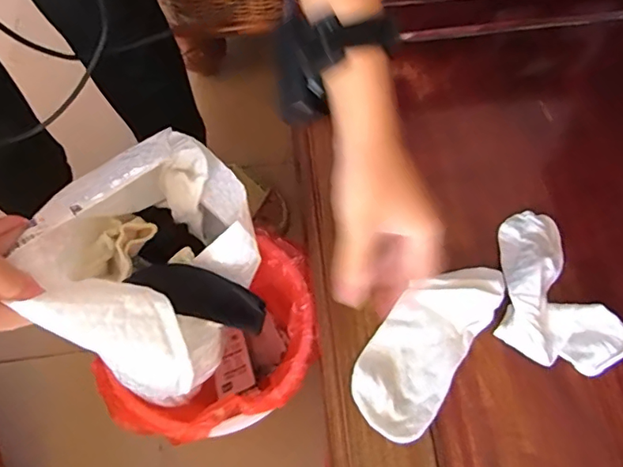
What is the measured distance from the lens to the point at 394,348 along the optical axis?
45.2 cm

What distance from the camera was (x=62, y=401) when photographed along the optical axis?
79.7 centimetres

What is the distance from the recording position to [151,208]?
45.5 cm

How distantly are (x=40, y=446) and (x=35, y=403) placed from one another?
0.063 m

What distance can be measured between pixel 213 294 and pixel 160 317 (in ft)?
0.173

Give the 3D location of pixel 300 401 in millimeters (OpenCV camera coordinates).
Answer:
(-16, 259, 797)

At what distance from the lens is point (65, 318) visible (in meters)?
0.304

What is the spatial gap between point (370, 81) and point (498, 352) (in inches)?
11.29

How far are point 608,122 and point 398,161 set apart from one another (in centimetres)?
38.6

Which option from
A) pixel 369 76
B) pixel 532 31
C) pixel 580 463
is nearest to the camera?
pixel 369 76

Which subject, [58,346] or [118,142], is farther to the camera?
[118,142]

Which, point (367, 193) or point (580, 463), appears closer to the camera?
point (367, 193)

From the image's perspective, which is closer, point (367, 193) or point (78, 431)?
point (367, 193)

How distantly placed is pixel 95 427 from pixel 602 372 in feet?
2.271

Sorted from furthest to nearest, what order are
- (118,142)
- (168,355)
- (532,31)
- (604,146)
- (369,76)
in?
1. (118,142)
2. (532,31)
3. (604,146)
4. (168,355)
5. (369,76)

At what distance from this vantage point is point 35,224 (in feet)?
1.001

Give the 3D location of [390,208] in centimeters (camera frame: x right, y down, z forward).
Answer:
(4.9, -1.6, 31.7)

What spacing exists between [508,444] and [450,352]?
0.088 meters

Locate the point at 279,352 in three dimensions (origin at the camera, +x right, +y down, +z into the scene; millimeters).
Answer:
(-46, 174, 752)

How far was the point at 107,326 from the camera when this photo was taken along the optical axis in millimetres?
320

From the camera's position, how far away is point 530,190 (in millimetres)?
517

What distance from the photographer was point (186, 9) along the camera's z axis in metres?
0.809

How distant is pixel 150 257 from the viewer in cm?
47.5
